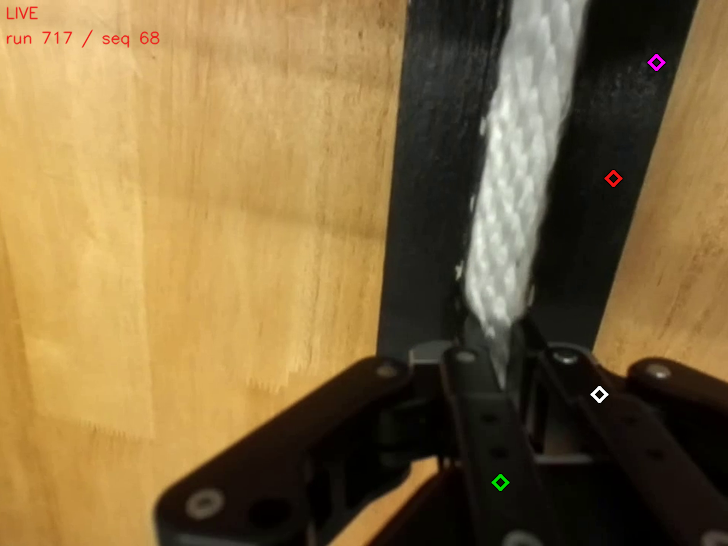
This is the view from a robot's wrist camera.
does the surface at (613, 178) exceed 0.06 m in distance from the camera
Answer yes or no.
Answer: Yes
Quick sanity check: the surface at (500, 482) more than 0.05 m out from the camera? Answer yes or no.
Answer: Yes
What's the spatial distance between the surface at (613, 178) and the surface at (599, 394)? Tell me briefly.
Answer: Roughly 0.068 m in a straight line.
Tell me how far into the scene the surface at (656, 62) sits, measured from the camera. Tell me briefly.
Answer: 0.132 m or so.
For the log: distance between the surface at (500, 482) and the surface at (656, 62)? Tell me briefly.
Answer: Around 0.110 m, point to point.
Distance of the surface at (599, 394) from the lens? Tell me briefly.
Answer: That's 0.104 m.
